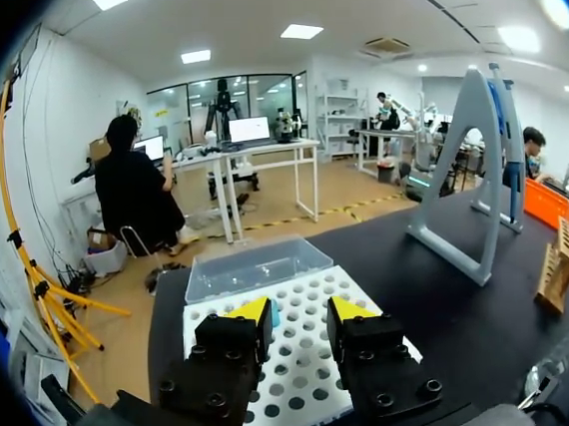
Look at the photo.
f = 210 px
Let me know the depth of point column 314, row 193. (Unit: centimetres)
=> 186.5 centimetres
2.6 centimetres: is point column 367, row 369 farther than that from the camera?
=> yes
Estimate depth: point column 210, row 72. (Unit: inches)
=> 171.4 inches
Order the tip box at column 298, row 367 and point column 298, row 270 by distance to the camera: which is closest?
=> the tip box at column 298, row 367
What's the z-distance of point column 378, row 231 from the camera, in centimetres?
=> 33.0 centimetres
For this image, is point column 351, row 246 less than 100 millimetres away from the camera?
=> no
